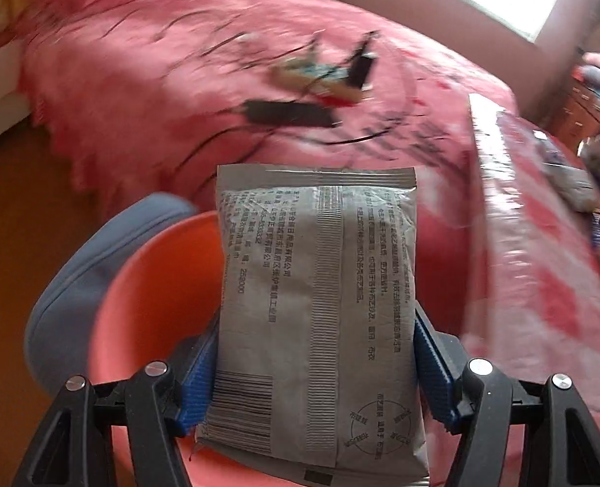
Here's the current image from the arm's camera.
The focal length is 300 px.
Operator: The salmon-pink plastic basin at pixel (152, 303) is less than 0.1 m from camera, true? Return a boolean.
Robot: False
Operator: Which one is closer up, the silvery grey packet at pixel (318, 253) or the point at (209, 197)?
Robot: It's the silvery grey packet at pixel (318, 253).
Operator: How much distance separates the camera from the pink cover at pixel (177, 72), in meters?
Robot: About 0.424 m.
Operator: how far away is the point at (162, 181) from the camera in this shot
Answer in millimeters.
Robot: Maybe 368 mm.
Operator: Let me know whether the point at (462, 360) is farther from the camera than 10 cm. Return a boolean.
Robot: False
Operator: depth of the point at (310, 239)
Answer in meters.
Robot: It's roughly 0.109 m from the lens.
